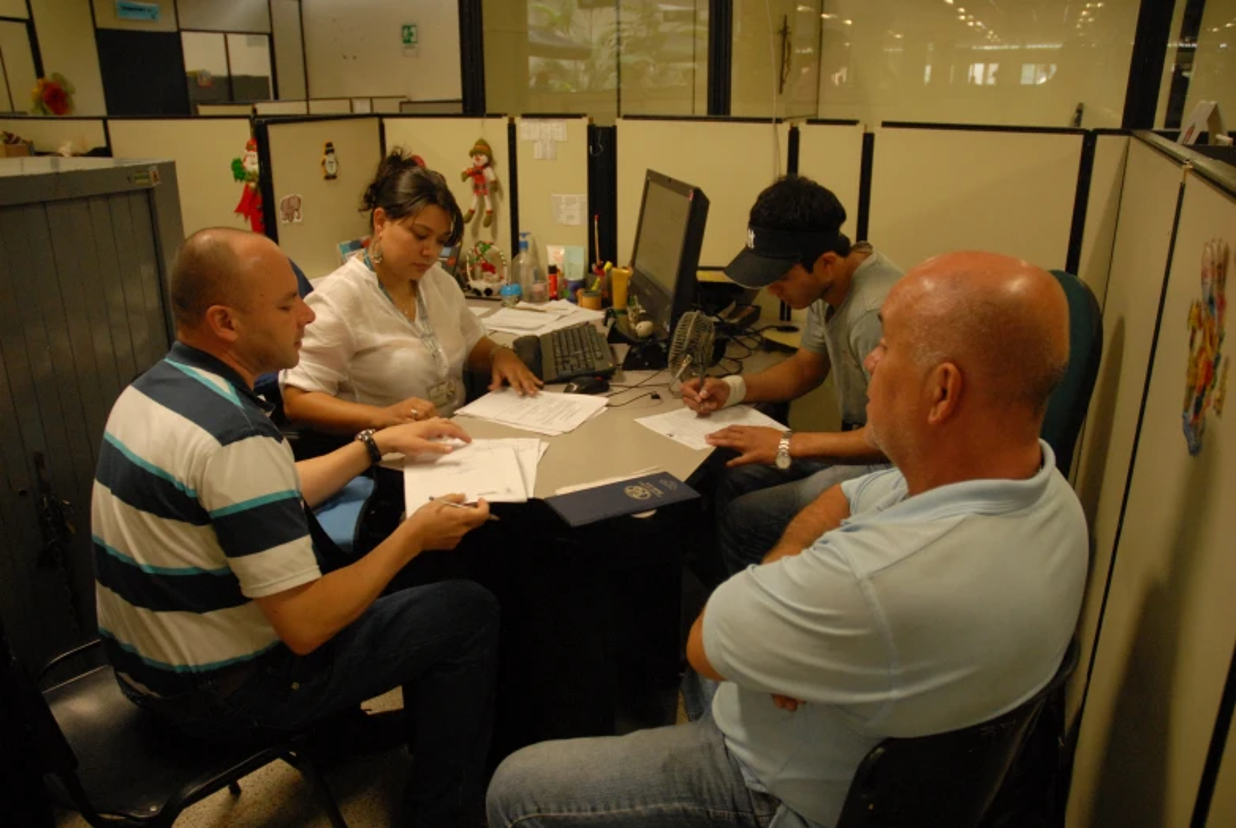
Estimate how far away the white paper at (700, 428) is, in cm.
206.9
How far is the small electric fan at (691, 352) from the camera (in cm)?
223.4
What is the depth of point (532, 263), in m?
3.23
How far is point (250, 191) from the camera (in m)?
2.85
